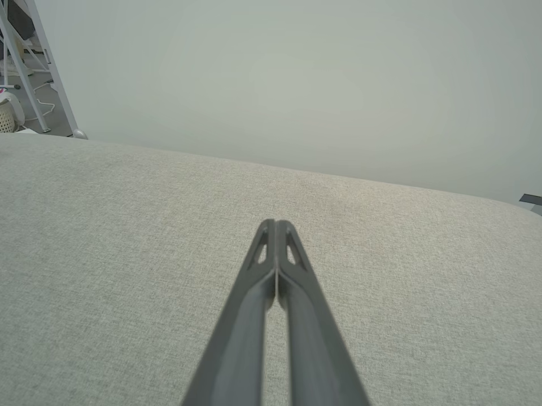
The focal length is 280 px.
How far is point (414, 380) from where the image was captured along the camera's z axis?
0.197 m

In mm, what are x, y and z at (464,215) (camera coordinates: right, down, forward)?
(254, 17, 365)

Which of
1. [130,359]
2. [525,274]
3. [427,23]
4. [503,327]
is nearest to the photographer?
[130,359]

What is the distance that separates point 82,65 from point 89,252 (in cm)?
57.0

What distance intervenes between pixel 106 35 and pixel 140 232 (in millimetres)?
514

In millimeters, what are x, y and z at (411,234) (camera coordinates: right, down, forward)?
(160, 36, 320)

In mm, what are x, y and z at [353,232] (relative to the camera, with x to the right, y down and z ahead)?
(91, 33, 311)

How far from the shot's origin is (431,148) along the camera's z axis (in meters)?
0.525

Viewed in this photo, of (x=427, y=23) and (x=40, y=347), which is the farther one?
(x=427, y=23)

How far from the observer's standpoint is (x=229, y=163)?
1.366 feet

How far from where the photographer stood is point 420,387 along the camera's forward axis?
194 millimetres

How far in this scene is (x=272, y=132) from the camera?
1.929 ft

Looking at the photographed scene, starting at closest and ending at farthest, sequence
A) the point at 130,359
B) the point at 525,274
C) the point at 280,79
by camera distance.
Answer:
the point at 130,359 < the point at 525,274 < the point at 280,79

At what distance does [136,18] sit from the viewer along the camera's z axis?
520 millimetres

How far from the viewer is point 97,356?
0.189 meters

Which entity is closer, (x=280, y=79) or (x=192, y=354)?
(x=192, y=354)

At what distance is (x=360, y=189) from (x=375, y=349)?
0.225 metres

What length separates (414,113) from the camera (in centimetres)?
49.7

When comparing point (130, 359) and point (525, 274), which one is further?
point (525, 274)

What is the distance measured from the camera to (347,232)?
1.020 feet

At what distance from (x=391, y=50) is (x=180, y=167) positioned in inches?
15.17

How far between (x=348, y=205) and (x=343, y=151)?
9.92 inches

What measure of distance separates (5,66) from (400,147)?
88.69 inches
